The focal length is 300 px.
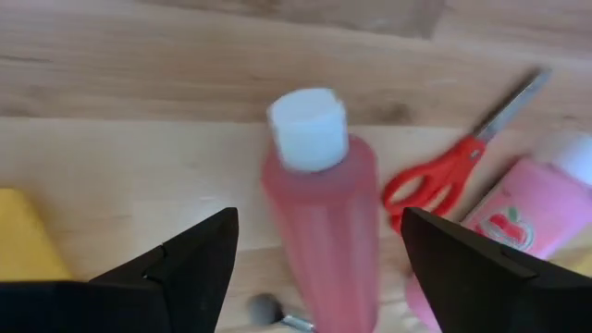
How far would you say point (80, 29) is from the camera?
0.098 meters

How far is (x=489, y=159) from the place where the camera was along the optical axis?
19.2 centimetres

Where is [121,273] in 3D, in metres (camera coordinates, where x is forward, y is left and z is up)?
(0.060, 0.036, -0.021)

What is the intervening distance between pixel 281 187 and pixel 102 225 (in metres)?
0.098

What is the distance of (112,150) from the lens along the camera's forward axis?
0.412ft

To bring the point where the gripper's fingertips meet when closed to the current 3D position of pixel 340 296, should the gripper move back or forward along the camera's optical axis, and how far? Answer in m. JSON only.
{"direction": "forward", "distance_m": 0.043}

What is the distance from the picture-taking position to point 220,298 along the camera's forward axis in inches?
3.45

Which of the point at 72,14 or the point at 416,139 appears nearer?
the point at 72,14

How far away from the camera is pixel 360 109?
0.475 ft

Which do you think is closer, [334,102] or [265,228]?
[334,102]

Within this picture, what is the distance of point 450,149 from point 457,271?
0.389 feet

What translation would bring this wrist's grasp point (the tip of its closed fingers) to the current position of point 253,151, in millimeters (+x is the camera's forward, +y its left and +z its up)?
(34, 31, 28)

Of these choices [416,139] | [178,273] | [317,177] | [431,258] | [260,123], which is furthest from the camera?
[416,139]

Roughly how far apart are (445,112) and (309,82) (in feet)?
0.261

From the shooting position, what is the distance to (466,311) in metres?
0.074

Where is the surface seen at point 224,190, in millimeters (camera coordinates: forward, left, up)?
(153, 38, -10)

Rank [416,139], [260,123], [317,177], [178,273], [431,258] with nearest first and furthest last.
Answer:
1. [178,273]
2. [431,258]
3. [317,177]
4. [260,123]
5. [416,139]

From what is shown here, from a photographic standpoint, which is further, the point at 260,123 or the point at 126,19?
the point at 260,123

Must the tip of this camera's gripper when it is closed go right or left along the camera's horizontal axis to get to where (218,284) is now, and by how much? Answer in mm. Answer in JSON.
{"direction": "left", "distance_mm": 33}

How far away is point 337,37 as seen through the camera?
0.121m

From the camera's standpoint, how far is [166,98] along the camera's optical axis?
0.389 ft

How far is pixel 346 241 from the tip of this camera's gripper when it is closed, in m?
0.021

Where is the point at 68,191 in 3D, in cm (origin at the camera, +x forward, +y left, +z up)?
(13.2, 10.2, -1.0)

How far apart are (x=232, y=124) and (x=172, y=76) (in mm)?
31

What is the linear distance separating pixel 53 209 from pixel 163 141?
0.062 meters

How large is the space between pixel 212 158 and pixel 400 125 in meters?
0.097

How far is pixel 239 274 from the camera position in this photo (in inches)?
7.82
